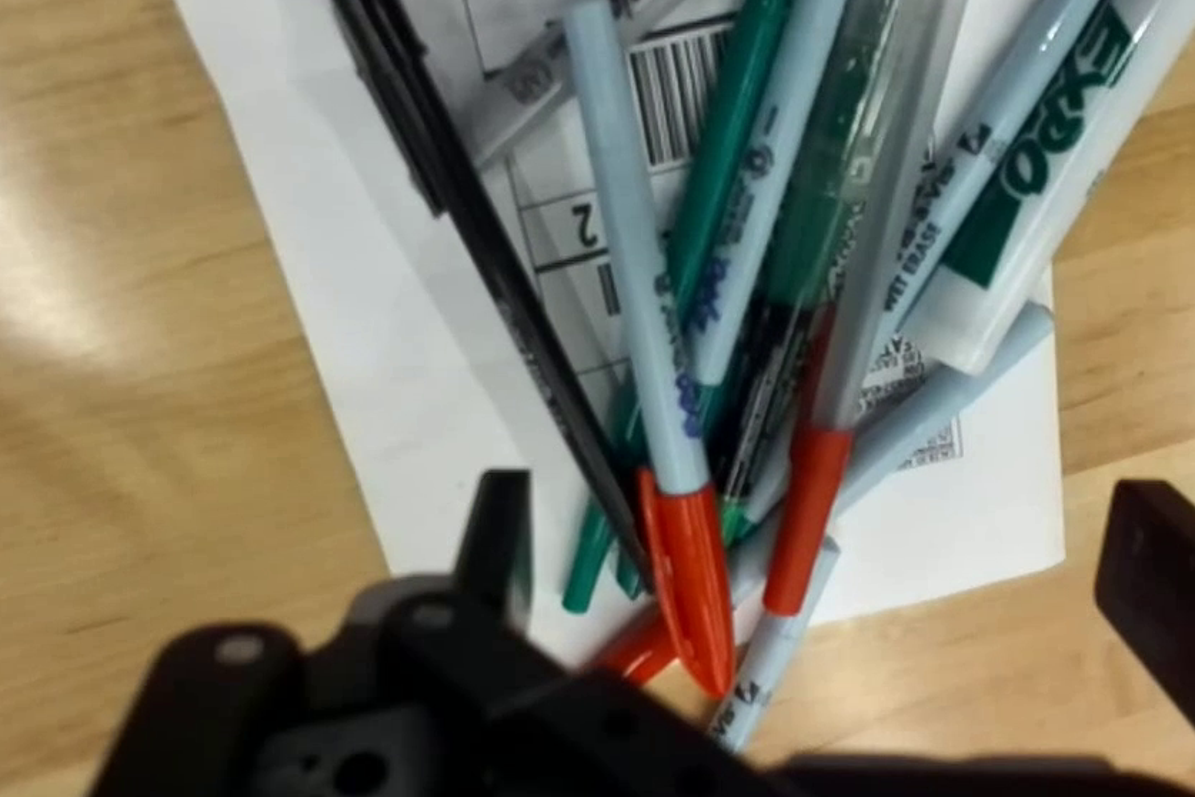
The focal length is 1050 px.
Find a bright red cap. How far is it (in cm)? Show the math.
Position in the image: (677, 516)
Edges: (655, 587), (727, 575)
Size in pixels = √((727 - 655)² + (587 - 575)²) = 73 px
Physical size ≈ 1.5 cm
Depth = focal length · physical size / size in pixels = 1050 · 1.5 / 73 = 21.6 cm
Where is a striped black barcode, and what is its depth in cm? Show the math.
Position in the image: (670, 62)
Edges: (677, 36), (697, 142)
Size in pixels = √((697 - 677)² + (142 - 36)²) = 108 px
Physical size ≈ 1.9 cm
Depth = focal length · physical size / size in pixels = 1050 · 1.9 / 108 = 18.5 cm
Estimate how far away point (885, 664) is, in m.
0.264
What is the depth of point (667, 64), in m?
0.191
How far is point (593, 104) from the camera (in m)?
0.172
